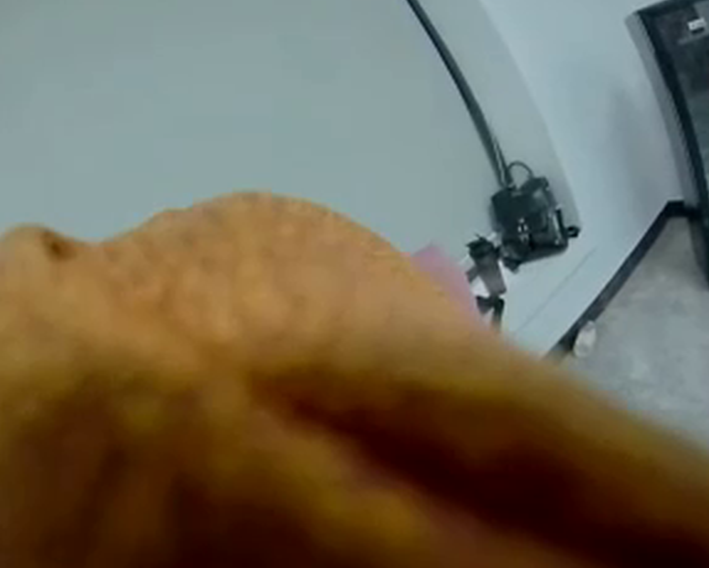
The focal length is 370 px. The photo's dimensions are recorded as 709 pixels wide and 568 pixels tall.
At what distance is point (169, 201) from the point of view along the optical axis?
952 mm

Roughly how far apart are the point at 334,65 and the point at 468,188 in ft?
2.20

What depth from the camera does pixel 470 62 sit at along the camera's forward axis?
4.530 ft

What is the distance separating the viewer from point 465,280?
1.821 feet

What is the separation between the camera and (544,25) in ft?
4.42

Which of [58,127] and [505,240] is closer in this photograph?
[58,127]

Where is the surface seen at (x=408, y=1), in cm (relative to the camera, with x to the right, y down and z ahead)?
(25.2, -110.1, 133.4)

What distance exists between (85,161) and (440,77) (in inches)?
50.43

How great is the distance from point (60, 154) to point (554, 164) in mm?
1646

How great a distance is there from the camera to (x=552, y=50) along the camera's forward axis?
136.0 cm

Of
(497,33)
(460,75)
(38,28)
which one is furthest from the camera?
(460,75)

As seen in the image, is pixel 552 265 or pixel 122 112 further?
pixel 552 265

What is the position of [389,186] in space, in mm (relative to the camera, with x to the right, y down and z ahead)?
(122, -334, 1298)

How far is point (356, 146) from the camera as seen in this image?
1235 mm

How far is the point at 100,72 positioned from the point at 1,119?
1.016 ft

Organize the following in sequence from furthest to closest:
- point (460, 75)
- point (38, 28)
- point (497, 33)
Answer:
point (460, 75) > point (497, 33) > point (38, 28)

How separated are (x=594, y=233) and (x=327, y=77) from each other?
118.7cm

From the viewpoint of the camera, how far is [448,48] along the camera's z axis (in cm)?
139.6

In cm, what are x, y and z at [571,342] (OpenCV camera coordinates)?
(86.9, 20.9, 143.2)

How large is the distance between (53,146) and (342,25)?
100.8 centimetres

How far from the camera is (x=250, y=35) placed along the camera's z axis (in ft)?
3.44

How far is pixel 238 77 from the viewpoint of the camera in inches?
40.82

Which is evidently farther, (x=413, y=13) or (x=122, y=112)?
(x=413, y=13)
